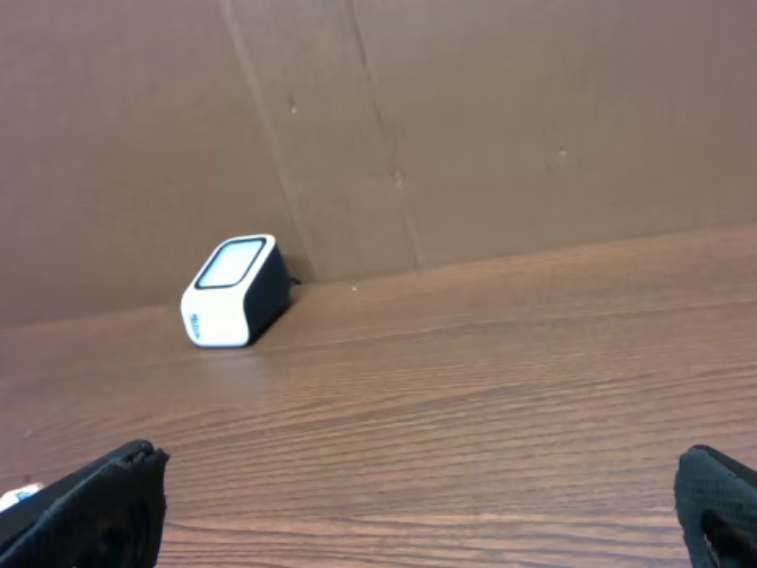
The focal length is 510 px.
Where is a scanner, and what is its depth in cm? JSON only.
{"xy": [235, 291], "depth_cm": 55.5}
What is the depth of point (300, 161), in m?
0.62
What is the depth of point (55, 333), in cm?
74.7
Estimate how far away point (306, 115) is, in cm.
59.7
